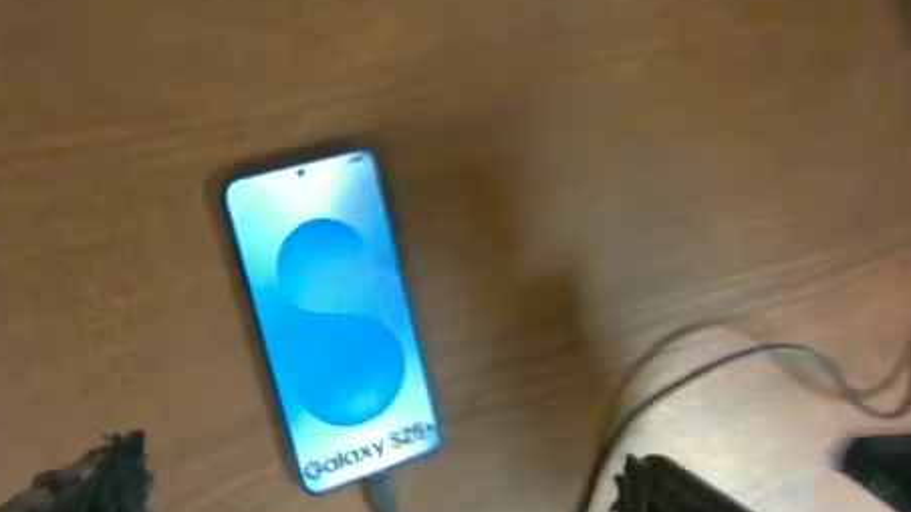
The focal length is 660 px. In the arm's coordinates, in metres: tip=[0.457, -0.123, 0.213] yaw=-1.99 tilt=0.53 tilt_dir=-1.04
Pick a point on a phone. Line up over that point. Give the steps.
Phone: at (307, 212)
Spot straight below the gripper: (237, 310)
Offset right in the picture ~ 0.031 m
Offset up in the picture ~ 0.046 m
Picture right, in the arm's axes = (cos(yaw), sin(yaw)) = (cos(-1.99), sin(-1.99)) = (-0.407, -0.913)
Picture up, in the arm's axes = (-sin(yaw), cos(yaw)) = (0.913, -0.407)
Move = offset right * picture right + offset up * picture up = 0.031 * (-0.407, -0.913) + 0.046 * (0.913, -0.407) = (0.029, -0.047) m
Target = tip + move = (0.457, -0.123) + (0.029, -0.047) = (0.486, -0.170) m
Length of the move = sqrt(0.029**2 + (-0.047)**2) = 0.055 m
Lined up to begin with (within 0.02 m)? 0.055 >= 0.02, so no
